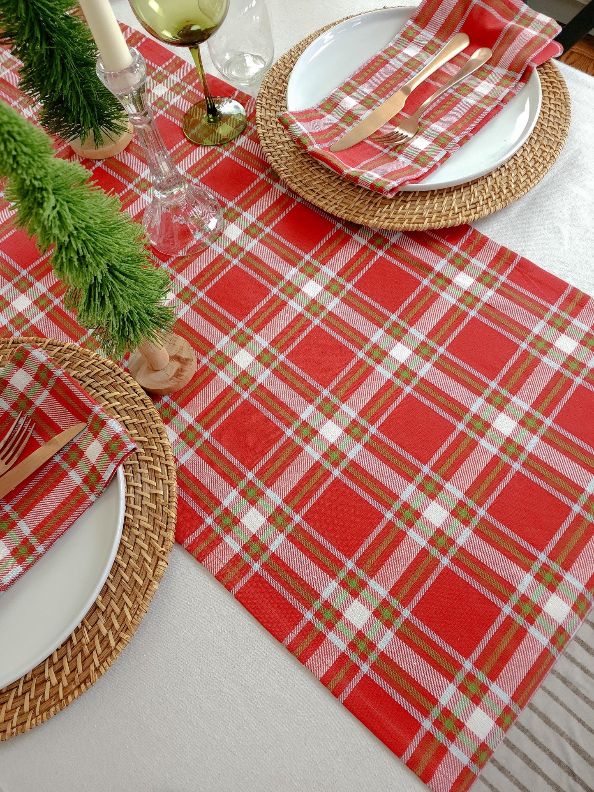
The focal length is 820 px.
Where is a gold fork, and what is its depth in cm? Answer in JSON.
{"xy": [413, 121], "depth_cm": 83.2}
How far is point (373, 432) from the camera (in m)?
0.743
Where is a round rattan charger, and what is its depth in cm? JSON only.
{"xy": [410, 202], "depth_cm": 81.7}
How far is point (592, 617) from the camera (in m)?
0.656
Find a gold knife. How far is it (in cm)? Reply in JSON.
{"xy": [398, 97], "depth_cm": 84.4}
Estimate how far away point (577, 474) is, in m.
0.704
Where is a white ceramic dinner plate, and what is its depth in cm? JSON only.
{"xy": [372, 39], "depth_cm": 91.8}
